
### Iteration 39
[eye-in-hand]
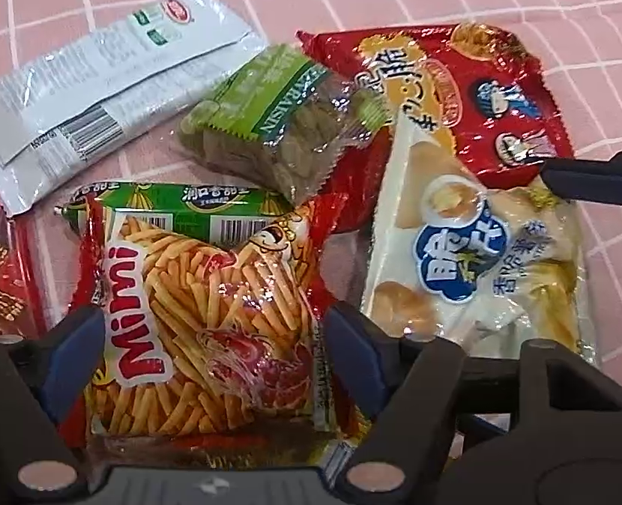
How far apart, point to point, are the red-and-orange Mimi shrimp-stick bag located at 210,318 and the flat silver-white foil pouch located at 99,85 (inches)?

4 in.

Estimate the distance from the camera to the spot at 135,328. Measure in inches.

6 in.

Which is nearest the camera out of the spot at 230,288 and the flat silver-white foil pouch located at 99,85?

The spot at 230,288.

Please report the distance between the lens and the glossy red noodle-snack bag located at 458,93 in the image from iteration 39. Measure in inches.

9 in.

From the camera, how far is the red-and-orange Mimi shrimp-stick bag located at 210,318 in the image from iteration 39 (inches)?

6 in.


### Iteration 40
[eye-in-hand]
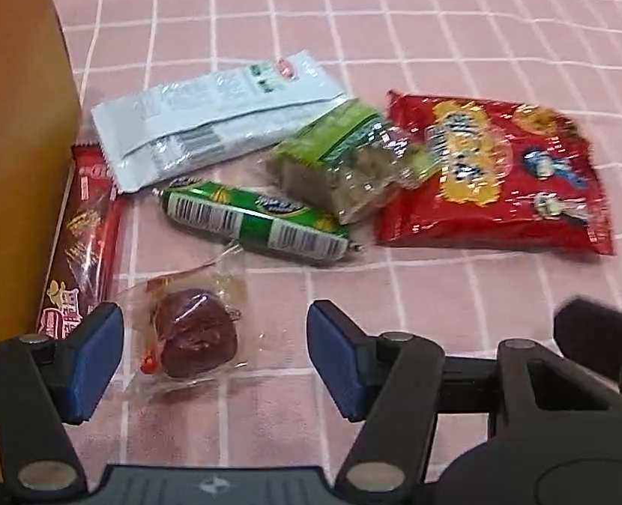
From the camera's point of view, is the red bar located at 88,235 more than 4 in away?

Yes.

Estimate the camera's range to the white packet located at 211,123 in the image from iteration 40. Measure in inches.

11 in.

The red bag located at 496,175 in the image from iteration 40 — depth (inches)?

10 in.

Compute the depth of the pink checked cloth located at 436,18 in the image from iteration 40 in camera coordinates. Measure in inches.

14 in.

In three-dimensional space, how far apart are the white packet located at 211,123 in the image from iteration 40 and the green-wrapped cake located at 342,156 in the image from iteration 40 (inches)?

3 in.

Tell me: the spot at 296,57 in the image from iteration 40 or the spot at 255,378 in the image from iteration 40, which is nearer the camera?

The spot at 255,378 in the image from iteration 40.

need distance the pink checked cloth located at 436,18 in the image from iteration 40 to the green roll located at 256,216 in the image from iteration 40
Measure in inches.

8 in.

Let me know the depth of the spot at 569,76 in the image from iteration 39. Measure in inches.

11 in.

